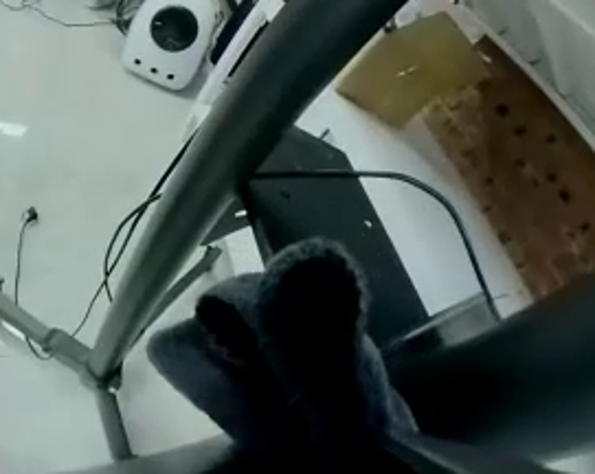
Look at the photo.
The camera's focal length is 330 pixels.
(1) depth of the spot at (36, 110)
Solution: 36.4 inches
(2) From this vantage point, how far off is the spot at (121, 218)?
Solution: 35.5 inches
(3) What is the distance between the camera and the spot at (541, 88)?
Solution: 32.9 inches
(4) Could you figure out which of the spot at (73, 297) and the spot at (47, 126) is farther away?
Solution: The spot at (47, 126)
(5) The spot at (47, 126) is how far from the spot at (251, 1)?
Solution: 42.0 inches
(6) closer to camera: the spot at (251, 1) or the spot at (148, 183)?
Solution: The spot at (148, 183)
